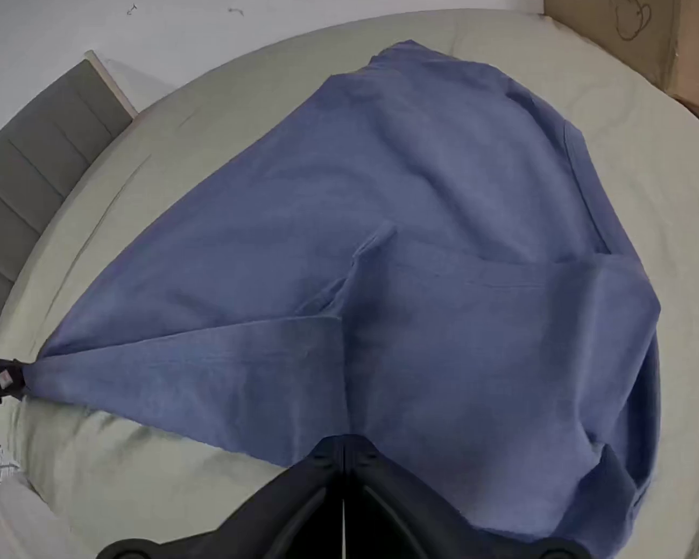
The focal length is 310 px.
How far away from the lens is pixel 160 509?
4.98 inches

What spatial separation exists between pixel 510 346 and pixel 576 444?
5.5 centimetres

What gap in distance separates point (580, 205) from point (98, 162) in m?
1.118

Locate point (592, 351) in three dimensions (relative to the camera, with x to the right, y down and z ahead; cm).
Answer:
(11.4, 3.0, 11.0)

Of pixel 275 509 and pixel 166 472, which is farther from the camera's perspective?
pixel 166 472

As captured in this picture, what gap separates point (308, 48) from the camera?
58.3cm

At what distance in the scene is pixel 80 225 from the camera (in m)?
0.423

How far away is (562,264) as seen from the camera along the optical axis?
0.466 feet

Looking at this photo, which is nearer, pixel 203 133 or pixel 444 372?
pixel 444 372

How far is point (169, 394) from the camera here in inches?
6.15

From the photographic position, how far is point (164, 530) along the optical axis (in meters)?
0.119

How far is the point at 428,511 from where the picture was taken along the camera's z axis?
0.057m

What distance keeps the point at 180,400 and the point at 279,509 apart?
0.129 metres

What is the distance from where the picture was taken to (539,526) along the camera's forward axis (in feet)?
0.266

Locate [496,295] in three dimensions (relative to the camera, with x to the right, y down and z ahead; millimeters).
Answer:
(75, 7, 144)

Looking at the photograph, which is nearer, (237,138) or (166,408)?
(166,408)

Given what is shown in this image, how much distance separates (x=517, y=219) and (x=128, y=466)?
306 mm

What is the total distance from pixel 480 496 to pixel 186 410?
161mm

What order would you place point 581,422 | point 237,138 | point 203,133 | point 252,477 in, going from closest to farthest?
point 581,422 < point 252,477 < point 237,138 < point 203,133

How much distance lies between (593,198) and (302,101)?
35.1cm

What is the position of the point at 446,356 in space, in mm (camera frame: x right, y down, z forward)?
(45, 34, 131)

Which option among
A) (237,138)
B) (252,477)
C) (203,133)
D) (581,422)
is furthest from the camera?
(203,133)

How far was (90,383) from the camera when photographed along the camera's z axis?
169mm
